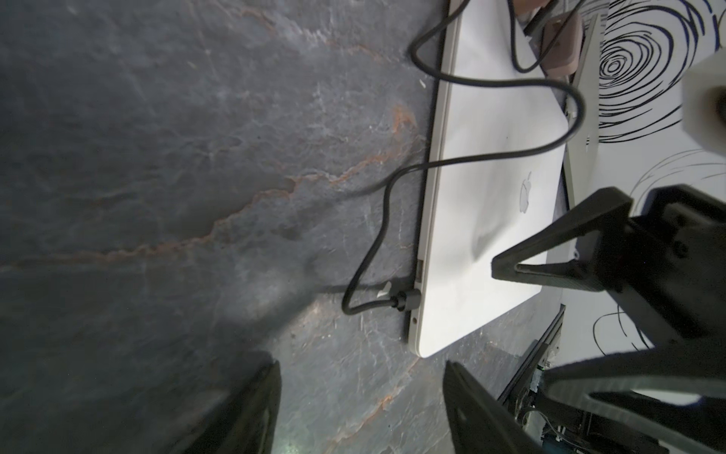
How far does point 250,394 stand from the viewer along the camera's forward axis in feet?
0.247

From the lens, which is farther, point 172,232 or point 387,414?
point 387,414

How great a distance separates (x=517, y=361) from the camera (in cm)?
37.5

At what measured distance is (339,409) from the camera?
0.124 m

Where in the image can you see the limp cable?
(386, 197)

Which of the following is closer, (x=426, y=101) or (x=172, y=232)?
(x=172, y=232)

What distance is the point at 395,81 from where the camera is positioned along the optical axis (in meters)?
0.120

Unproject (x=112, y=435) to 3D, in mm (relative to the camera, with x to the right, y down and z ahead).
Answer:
(-65, 50, 66)

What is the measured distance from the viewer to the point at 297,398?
0.106m

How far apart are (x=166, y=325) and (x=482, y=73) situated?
18.8cm

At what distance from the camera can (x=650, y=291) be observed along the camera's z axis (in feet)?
0.481

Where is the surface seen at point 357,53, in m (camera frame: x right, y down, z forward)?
(-0.001, -0.067, 0.103)

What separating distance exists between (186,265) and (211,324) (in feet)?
0.065

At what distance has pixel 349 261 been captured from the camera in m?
0.116

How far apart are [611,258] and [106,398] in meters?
0.240

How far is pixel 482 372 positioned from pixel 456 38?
0.283 meters

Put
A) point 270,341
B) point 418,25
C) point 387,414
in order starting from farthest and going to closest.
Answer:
point 387,414 > point 418,25 > point 270,341

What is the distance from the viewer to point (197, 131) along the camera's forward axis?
0.070m
